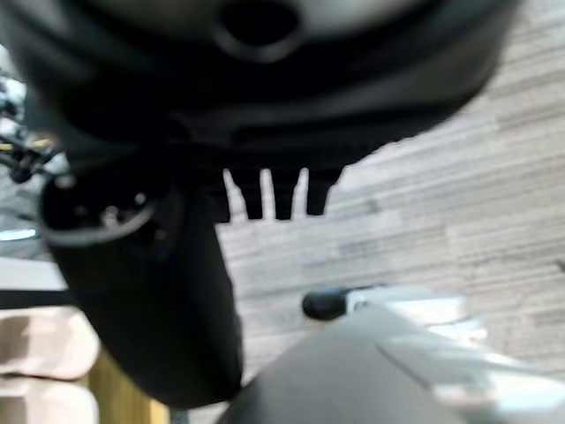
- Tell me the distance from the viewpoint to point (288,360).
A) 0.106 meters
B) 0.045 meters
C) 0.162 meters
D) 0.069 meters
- A
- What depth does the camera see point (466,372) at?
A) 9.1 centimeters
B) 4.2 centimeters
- A
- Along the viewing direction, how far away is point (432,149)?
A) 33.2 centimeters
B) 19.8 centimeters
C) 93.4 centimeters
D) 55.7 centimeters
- D
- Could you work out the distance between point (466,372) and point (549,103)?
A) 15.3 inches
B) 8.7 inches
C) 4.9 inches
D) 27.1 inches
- D
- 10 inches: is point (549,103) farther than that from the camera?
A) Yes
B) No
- A
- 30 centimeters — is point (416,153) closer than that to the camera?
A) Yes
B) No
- B
